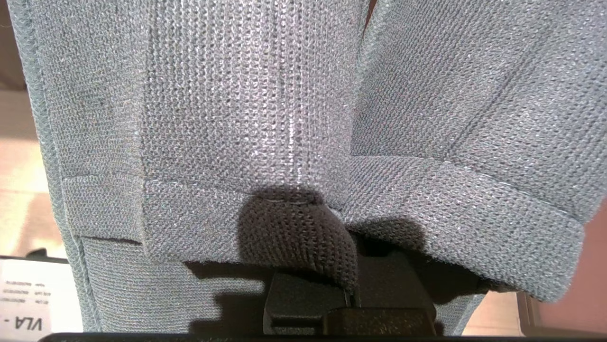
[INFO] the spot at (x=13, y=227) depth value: 63 cm
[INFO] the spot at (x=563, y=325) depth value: 56 cm
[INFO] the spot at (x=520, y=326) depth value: 63 cm
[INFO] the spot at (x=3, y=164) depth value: 68 cm
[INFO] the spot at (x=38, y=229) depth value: 63 cm
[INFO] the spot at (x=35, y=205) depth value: 65 cm
